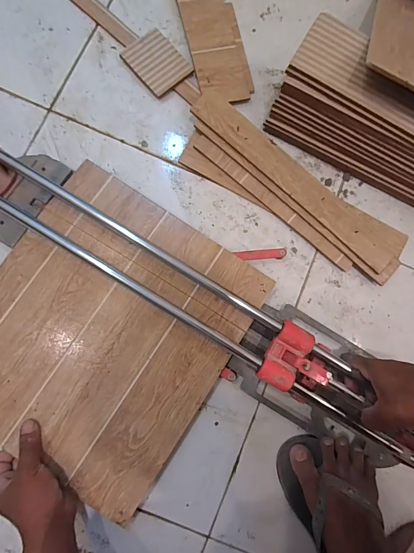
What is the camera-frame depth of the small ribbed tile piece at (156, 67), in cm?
54.4
